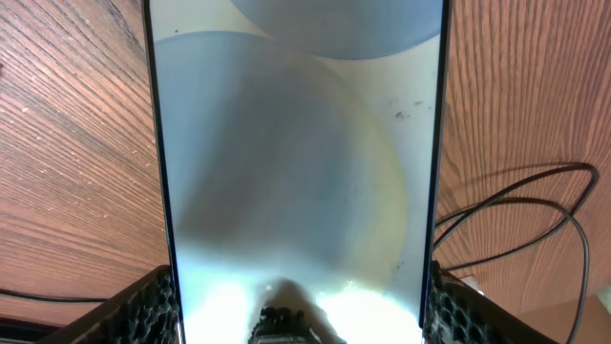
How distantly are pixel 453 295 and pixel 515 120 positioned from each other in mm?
190

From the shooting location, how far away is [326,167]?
7.4 cm

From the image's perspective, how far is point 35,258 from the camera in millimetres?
258

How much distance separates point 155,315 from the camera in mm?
79

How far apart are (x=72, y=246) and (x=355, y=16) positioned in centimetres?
29.2

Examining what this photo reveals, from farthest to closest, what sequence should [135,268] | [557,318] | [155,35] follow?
[557,318] > [135,268] > [155,35]

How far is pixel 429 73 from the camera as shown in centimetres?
6.8

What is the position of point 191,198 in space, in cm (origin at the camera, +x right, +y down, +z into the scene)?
(-2.9, 0.6, 7.7)

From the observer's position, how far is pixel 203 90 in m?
0.068

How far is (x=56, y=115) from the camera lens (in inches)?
6.34

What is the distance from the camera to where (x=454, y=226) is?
0.324 meters

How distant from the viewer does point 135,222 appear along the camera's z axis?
9.50 inches

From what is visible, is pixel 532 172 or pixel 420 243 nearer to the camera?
pixel 420 243

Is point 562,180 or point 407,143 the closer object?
point 407,143

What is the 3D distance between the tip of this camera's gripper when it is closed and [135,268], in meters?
0.266

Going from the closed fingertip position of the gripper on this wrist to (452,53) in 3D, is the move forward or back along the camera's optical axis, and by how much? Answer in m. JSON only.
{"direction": "forward", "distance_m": 0.073}

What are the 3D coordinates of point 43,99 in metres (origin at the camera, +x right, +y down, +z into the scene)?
(-0.132, -0.036, 0.154)

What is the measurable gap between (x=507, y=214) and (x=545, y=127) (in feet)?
0.432

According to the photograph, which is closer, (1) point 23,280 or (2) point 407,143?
(2) point 407,143

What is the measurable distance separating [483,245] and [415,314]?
13.67 inches

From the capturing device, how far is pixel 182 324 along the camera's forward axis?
0.091m

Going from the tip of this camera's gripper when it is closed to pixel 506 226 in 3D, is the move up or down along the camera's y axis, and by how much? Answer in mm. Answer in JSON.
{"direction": "down", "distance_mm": 28}

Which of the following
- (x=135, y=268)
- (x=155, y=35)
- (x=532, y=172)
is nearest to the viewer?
(x=155, y=35)

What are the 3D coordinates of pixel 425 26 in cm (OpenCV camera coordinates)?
(2.5, -3.1, 6.5)

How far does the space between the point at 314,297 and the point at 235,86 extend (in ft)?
0.195

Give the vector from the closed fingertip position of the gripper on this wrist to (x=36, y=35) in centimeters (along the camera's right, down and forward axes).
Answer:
(-11.5, -9.2, 3.6)

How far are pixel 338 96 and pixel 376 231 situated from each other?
3.6 cm
